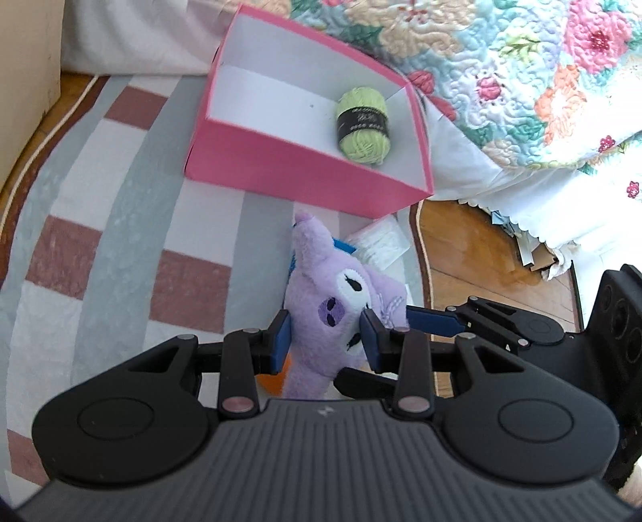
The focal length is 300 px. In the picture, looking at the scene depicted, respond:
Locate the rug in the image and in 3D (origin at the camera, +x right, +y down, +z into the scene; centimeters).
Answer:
[100, 225], at (-20.7, -2.0, 22.2)

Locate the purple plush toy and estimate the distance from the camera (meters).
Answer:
(321, 305), 0.142 meters

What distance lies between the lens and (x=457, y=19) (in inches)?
10.72

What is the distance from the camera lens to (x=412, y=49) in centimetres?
34.8

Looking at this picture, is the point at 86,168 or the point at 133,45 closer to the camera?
the point at 86,168

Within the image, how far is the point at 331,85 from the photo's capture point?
41.6cm

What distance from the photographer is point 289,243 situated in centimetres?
33.8

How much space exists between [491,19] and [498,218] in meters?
0.538

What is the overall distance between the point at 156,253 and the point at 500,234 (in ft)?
2.759

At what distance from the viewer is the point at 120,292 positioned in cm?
21.4

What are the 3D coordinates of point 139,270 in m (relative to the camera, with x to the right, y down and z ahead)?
(-0.165, 0.021, 0.231)

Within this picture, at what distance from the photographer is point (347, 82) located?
40.9 centimetres

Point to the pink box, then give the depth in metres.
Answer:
(297,168), 0.292 metres

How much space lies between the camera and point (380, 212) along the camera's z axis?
41.0 centimetres

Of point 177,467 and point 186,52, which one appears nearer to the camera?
point 177,467

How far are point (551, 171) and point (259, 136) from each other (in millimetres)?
668

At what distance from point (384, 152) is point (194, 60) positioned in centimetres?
30.1

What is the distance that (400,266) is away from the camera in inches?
16.99

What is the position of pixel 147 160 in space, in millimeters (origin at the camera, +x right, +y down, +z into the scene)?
(-189, -93, 273)
